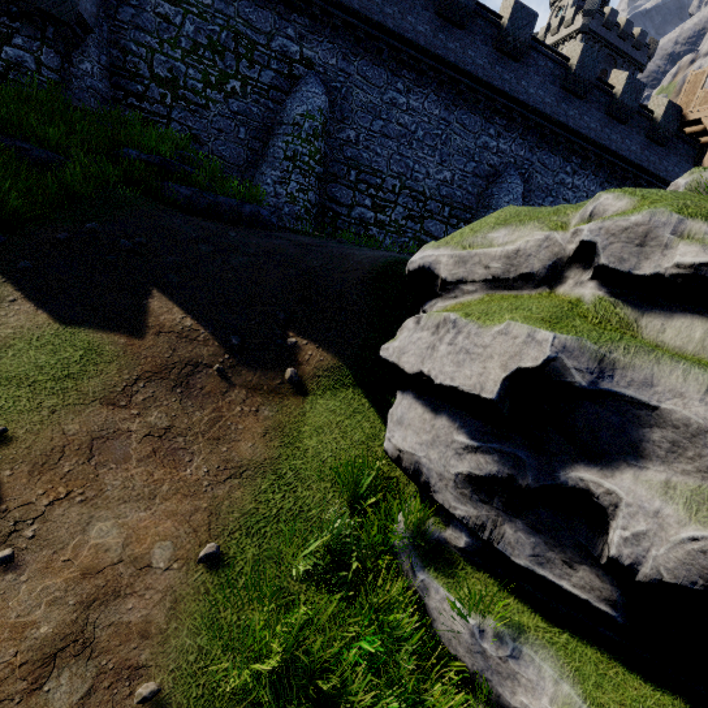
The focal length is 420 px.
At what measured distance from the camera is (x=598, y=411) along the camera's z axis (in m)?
3.72

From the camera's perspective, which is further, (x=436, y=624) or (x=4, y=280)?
(x=4, y=280)

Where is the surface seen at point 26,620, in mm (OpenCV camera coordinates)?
(-3145, 2574, 4113)

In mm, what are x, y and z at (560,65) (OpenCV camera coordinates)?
(9753, -13545, 19555)

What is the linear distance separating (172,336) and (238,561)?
461 cm

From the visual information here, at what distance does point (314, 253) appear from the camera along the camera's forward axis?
39.4 feet

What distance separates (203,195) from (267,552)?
10.9 metres

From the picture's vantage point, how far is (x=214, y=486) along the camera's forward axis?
616cm

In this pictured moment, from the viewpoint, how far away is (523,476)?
14.1 ft

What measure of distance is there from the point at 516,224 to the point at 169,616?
244 inches

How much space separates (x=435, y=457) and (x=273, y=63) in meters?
18.1

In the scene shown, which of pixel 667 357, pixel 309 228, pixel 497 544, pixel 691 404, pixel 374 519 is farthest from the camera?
pixel 309 228

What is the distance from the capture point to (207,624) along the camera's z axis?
15.2 ft

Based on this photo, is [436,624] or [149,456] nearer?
[436,624]

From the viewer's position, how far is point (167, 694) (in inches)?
158

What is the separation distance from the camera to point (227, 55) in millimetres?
16805

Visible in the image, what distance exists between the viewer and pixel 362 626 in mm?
5153

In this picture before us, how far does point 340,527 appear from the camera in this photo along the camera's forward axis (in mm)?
5882

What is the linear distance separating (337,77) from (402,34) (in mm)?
3152

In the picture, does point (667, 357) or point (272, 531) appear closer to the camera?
point (667, 357)

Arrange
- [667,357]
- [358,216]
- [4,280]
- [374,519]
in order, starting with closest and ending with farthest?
[667,357], [374,519], [4,280], [358,216]

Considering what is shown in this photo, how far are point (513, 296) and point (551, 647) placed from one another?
13.1 feet

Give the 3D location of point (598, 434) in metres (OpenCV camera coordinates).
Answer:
(2.29, 0.75, 3.75)
